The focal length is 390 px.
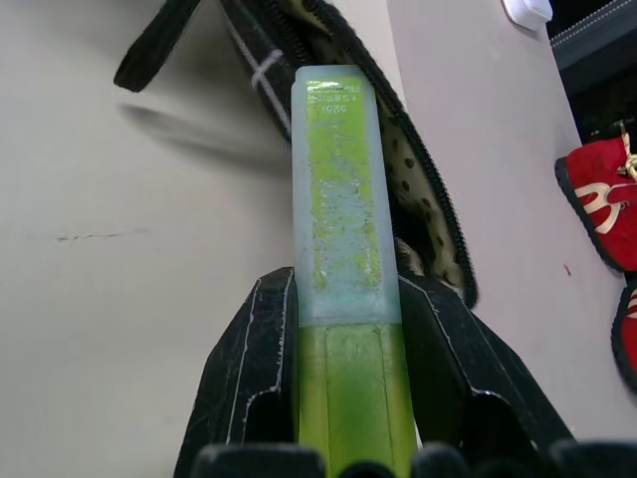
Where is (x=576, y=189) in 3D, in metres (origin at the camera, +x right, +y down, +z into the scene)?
(0.292, -0.055, 0.435)

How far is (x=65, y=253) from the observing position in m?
0.150

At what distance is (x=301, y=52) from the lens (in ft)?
0.399

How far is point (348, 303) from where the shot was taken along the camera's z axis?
0.291ft

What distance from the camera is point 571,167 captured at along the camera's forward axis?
0.442 m

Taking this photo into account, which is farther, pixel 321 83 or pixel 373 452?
pixel 321 83

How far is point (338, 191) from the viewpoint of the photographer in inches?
3.89

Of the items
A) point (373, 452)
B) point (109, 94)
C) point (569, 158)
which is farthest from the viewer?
point (569, 158)

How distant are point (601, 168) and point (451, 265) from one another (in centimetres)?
39.6

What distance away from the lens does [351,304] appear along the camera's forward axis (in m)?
0.089

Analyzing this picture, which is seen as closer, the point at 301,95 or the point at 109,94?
the point at 301,95

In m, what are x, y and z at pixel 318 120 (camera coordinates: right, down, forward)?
(0.001, -0.032, 0.106)

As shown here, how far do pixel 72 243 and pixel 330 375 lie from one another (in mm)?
123

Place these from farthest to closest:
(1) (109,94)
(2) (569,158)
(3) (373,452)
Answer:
(2) (569,158) > (1) (109,94) > (3) (373,452)

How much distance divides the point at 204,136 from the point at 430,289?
0.154 m

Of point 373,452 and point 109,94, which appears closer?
point 373,452

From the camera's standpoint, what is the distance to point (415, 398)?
0.256ft

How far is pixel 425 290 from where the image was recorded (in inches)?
3.14

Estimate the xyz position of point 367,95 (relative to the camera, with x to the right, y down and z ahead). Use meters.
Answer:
(0.014, -0.039, 0.108)

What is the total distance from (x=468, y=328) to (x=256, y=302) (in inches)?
1.57

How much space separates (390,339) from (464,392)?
2.6 centimetres

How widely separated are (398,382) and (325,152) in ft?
0.191

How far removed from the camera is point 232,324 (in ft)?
0.236
